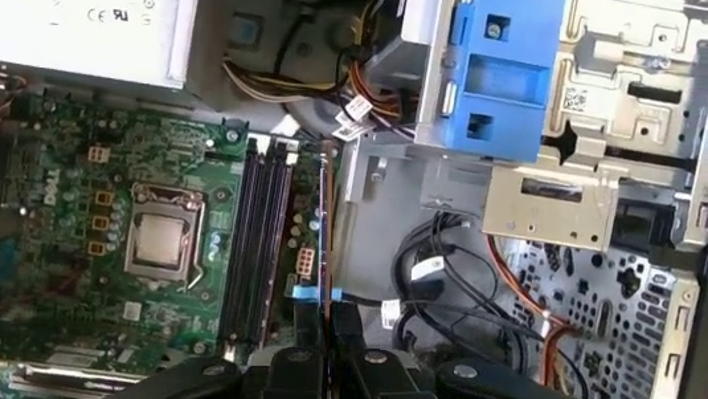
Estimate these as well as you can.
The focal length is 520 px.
Q: The square metal-capped processor located at (x=162, y=243) — how wide is it in reality (millimeters)?
A: 50 mm
Q: Depth to the square metal-capped processor located at (x=162, y=243), please. (in millimeters)
A: 375 mm
Q: What's farther from the viewpoint: the motherboard located at (x=118, y=203) or the bright blue plastic bracket located at (x=506, y=31)?
A: The motherboard
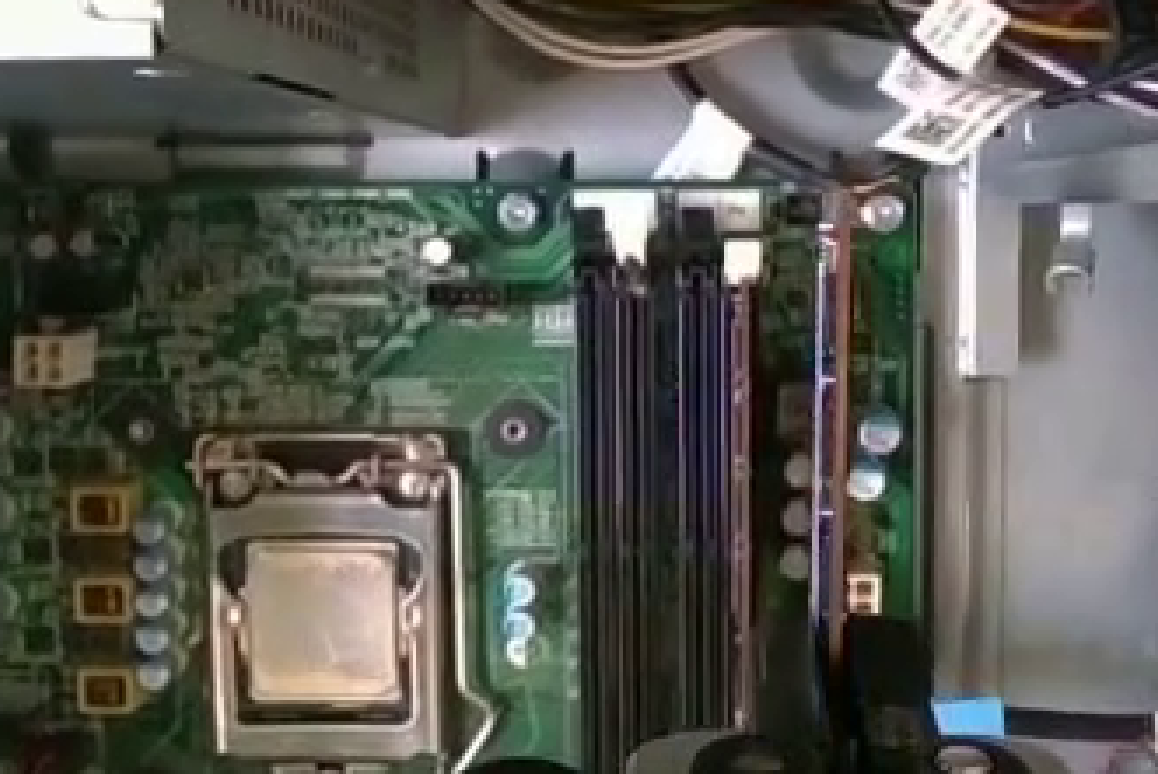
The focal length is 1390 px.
Q: The CPU socket located at (x=341, y=625) — how wide is it in reality (millimeters)?
A: 49 mm
Q: Depth to the motherboard located at (x=190, y=520), please. (in millimeters)
A: 277 mm
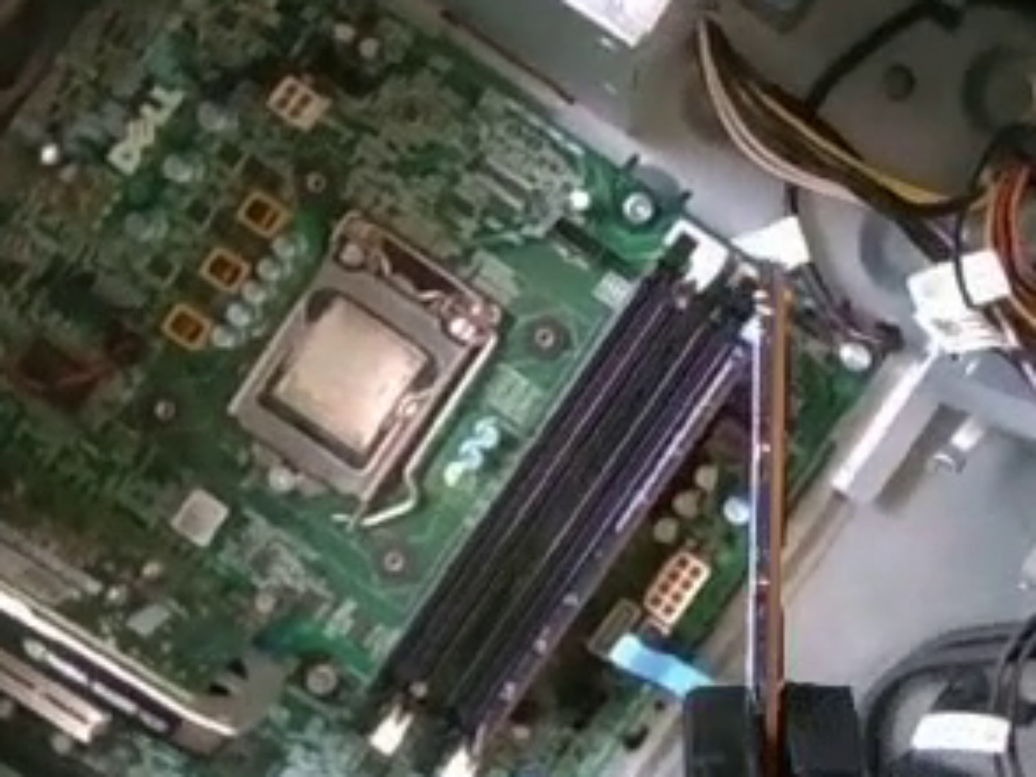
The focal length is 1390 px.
Q: Depth to the square metal-capped processor located at (x=390, y=330), please. (in millimeters)
A: 375 mm
